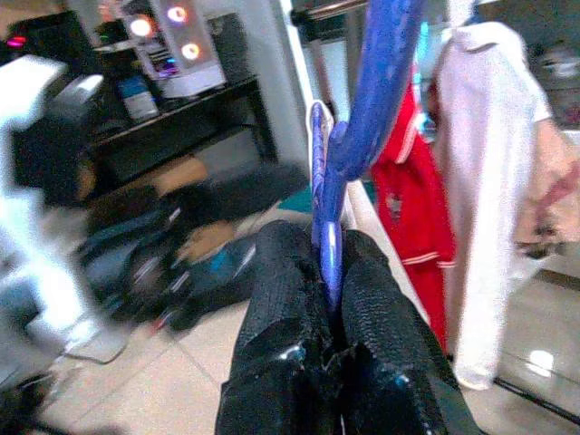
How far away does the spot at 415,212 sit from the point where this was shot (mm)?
568 millimetres
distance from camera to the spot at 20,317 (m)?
0.136 metres
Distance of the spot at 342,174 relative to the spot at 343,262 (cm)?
2.1 centimetres
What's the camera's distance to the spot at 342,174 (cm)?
6.4 centimetres
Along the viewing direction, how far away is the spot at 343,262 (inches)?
3.0 inches
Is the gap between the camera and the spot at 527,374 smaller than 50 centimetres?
no
